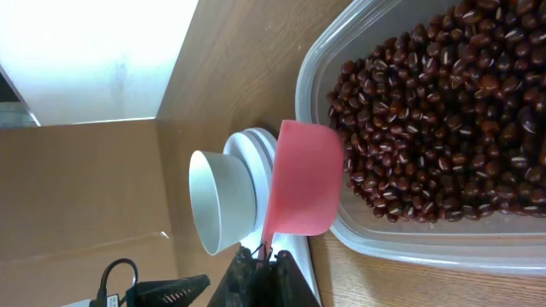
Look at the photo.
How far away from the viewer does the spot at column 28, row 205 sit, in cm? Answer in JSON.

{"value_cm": 97.3}

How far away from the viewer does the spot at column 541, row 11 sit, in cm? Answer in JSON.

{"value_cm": 11.0}

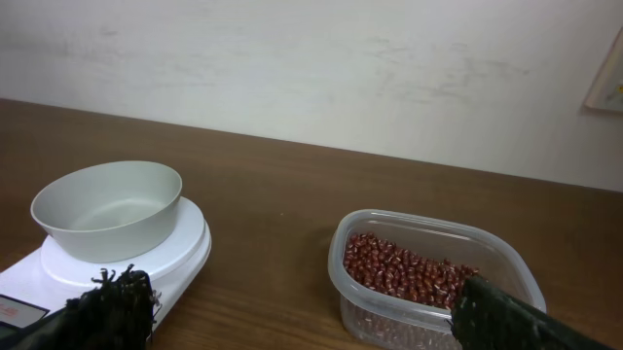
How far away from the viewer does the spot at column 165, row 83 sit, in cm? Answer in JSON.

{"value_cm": 64.5}

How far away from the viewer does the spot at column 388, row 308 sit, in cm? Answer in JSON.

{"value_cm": 22.0}

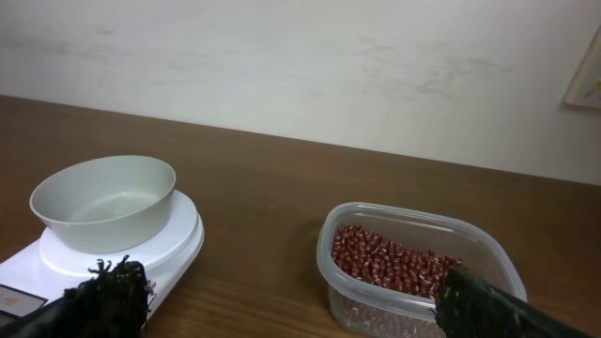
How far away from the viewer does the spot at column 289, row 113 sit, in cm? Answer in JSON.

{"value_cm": 61.7}

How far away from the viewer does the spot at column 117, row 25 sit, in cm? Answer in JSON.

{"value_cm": 61.1}

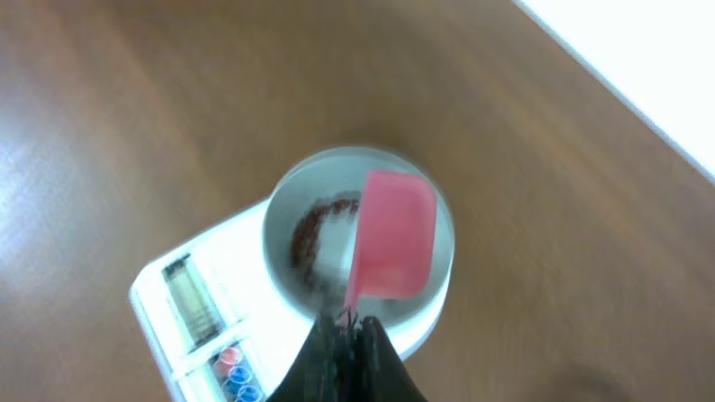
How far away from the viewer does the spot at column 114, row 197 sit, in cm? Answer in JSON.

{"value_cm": 30.0}

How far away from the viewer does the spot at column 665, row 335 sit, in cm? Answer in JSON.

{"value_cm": 30.8}

